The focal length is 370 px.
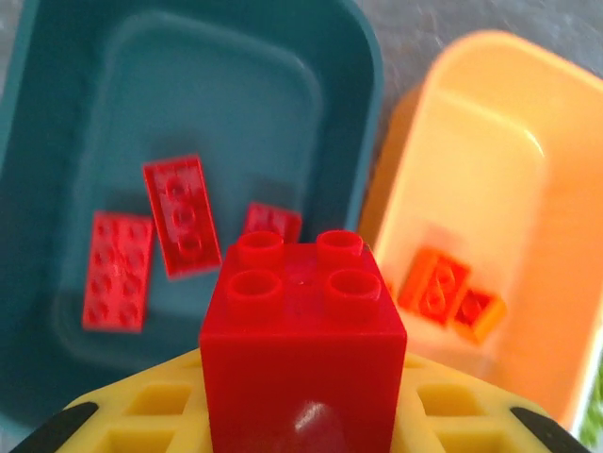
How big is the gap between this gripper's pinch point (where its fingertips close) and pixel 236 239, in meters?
0.155

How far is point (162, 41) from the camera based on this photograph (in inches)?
8.79

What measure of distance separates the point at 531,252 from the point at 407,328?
4.37 inches

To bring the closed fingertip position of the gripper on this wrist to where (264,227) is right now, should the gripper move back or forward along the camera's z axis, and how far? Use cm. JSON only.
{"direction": "forward", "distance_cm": 12.8}

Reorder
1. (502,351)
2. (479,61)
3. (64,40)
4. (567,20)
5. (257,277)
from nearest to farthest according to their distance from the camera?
1. (257,277)
2. (64,40)
3. (479,61)
4. (502,351)
5. (567,20)

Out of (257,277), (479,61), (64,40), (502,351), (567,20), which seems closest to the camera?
(257,277)

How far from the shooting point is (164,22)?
0.724 feet

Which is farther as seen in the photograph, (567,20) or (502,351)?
(567,20)

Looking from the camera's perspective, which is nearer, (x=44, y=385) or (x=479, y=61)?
(x=44, y=385)

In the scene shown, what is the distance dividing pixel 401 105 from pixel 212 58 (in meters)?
0.124

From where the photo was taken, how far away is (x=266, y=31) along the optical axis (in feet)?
0.737

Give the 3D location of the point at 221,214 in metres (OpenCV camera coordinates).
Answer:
(-0.048, -0.008, 0.238)

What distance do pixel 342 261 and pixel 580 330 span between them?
0.808 ft

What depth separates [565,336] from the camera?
23.9 cm

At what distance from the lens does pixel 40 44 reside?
15.6cm

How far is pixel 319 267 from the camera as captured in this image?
69 mm

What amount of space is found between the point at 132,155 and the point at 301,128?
10.8 cm

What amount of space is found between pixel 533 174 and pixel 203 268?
25.5 centimetres

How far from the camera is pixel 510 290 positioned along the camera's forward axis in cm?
28.2

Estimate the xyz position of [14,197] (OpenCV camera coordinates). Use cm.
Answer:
(-13.0, -1.4, 16.8)

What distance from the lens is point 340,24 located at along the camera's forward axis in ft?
0.641

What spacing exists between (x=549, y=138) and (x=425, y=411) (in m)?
0.276

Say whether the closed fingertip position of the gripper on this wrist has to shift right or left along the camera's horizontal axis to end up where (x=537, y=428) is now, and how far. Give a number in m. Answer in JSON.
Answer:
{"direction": "right", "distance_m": 0.035}

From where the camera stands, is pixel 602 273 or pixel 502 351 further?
pixel 502 351

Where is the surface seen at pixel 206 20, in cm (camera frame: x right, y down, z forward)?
(-5.5, -12.6, 22.4)

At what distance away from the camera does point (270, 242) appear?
0.236ft

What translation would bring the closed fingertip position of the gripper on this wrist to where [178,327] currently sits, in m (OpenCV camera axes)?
(-0.076, 0.028, 0.141)
